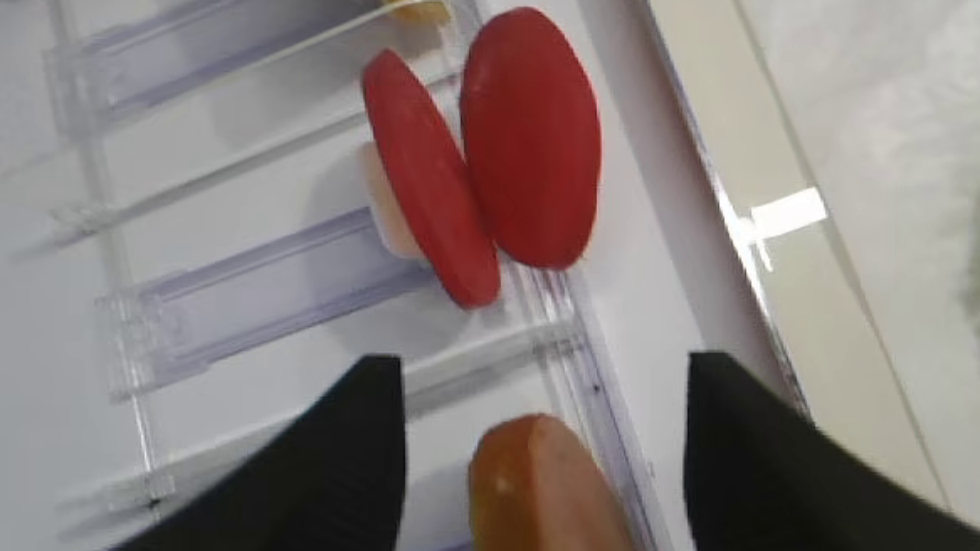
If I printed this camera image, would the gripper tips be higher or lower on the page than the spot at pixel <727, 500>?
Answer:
Higher.
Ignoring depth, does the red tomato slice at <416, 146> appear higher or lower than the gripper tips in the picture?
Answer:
Higher.
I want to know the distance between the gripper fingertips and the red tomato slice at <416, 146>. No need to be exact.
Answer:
5 in.
